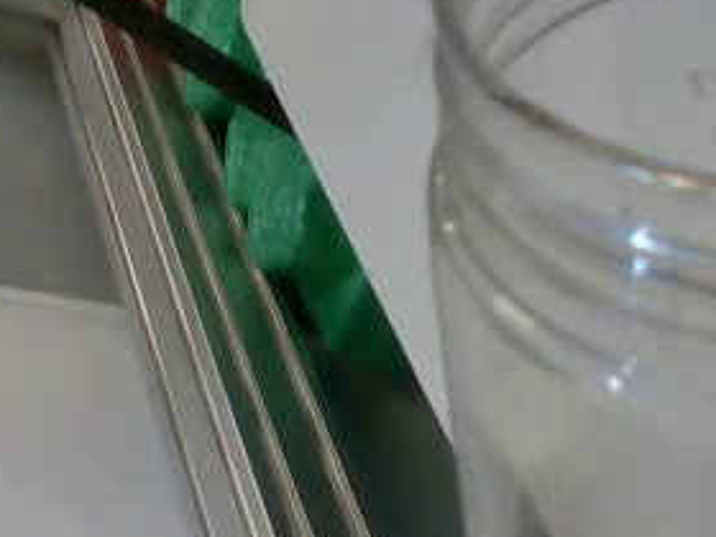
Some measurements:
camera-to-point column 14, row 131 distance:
36.6 in
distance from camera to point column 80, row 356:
30.9 in
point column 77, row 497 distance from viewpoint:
27.7 in
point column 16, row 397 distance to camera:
29.2 in
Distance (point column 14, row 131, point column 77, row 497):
11.9 in
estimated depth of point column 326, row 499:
25.8 in
